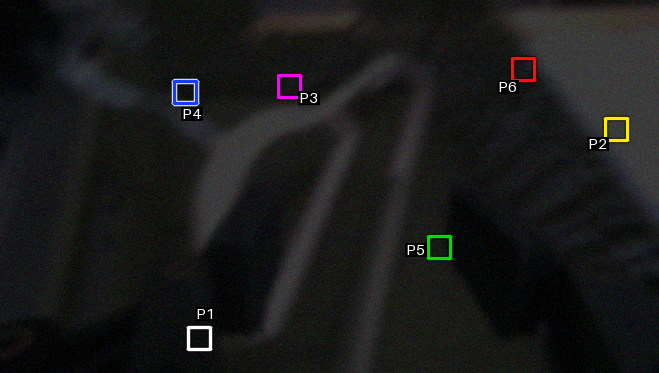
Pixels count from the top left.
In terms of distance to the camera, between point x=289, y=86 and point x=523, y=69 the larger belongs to point x=289, y=86.
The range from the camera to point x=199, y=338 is 2.0 inches.
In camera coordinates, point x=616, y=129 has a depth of 14.2 inches.
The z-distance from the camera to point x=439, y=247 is 10.2 inches.
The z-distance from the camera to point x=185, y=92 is 12.2 inches.
